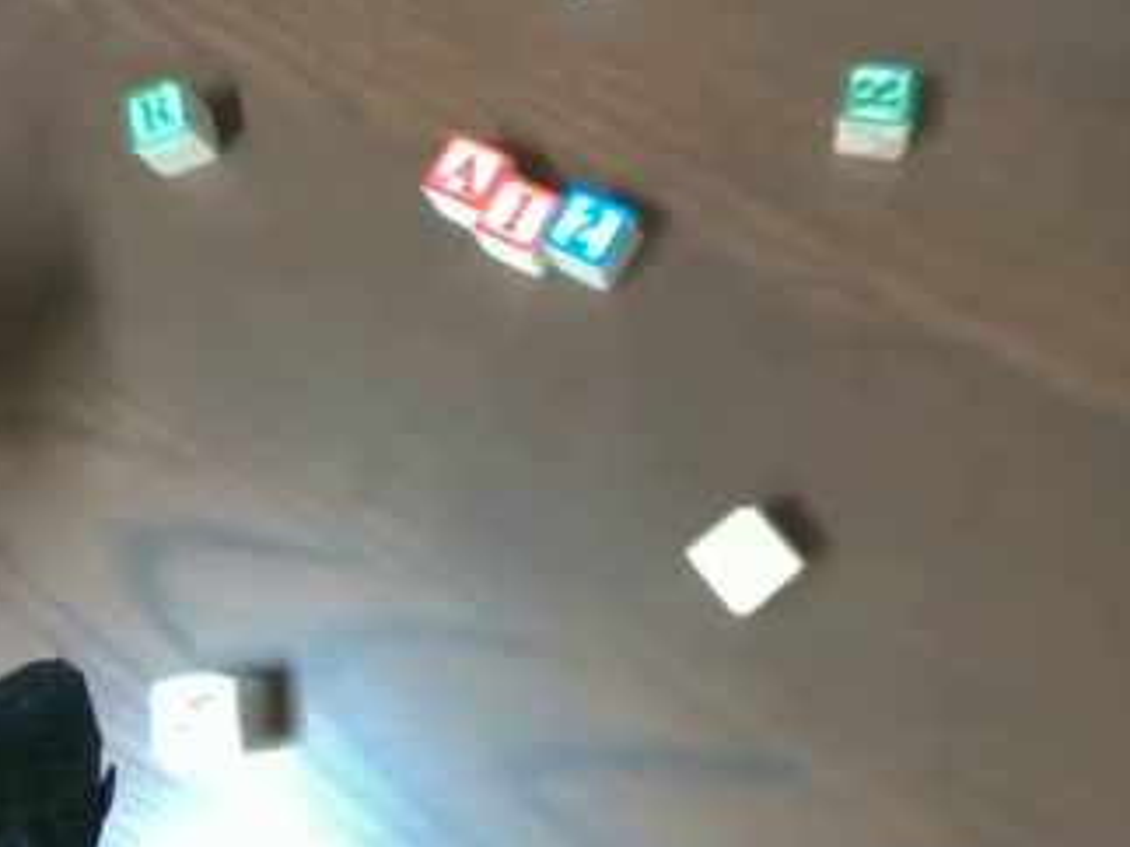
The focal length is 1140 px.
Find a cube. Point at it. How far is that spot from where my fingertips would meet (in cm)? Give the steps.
Where the fingertips would meet: at (630, 748), depth ≈ 9.5 cm
Cube: at (592, 236), depth ≈ 48.0 cm
Forward = object depth - fingertip depth = 48.0 - 9.5 = 38.5 cm
Right of the fingertips ≈ -1.7 cm
Down from the fingertips ≈ -7.5 cm
Total distance = sqrt(forward^2 + right^2 + down^2) = sqrt(38.5^2 + (-1.7)^2 + (-7.5)^2) = 39.3 cm
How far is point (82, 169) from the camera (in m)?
0.56
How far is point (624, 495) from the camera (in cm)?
47.6
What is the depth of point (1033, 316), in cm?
47.7
